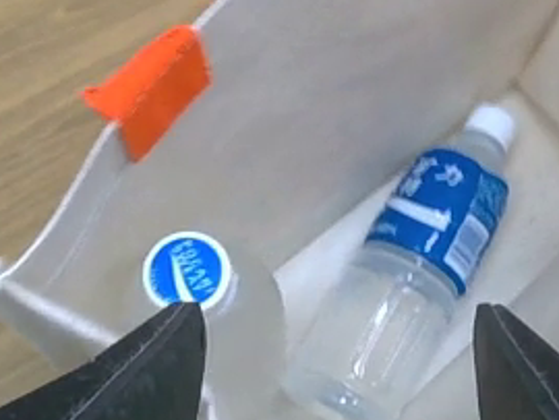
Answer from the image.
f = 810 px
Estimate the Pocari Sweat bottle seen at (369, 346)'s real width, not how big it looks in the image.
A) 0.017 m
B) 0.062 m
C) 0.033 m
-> B) 0.062 m
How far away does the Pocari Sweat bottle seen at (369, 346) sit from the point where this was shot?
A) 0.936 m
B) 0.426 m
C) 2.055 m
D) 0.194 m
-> B) 0.426 m
